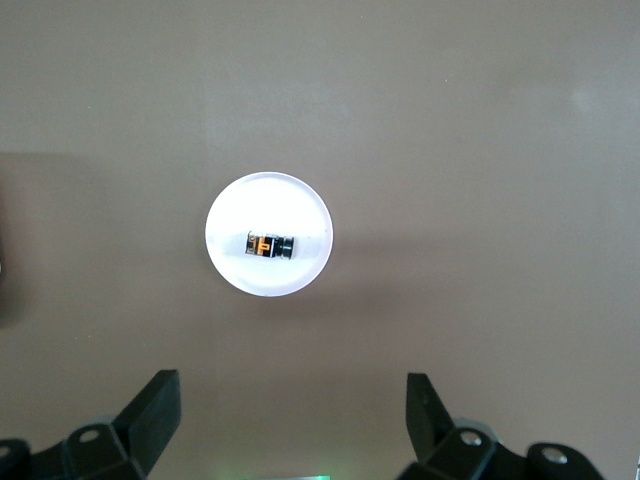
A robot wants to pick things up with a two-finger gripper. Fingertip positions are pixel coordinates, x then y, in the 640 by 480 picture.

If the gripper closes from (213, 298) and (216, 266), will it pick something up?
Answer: No

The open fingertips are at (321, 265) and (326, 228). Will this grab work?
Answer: No

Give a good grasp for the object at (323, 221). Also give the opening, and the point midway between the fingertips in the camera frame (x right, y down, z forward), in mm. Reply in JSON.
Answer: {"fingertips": [[266, 302], [268, 272]], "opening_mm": 47, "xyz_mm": [-84, 70, 593]}

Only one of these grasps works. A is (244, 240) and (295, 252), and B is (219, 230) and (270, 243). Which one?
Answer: A

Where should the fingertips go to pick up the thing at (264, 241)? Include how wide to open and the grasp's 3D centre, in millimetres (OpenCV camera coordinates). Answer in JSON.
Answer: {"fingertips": [[268, 259], [273, 227]], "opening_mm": 49, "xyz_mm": [-77, 3, 577]}

